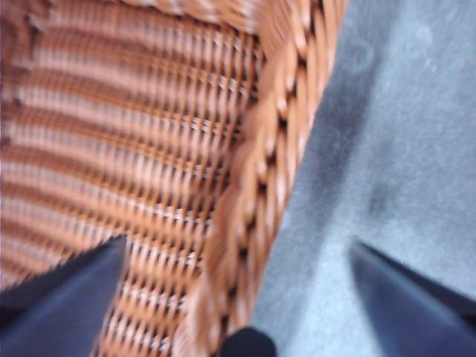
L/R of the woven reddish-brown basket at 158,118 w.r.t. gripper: left
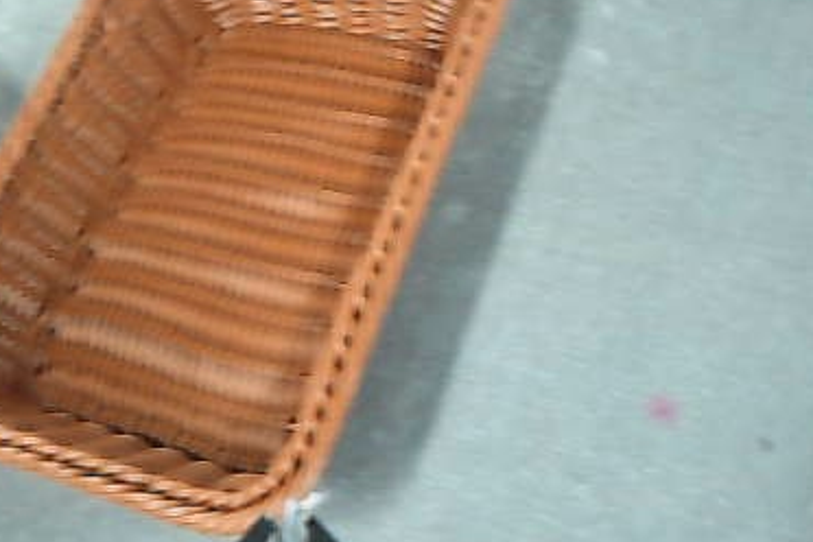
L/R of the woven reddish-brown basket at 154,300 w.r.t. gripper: left
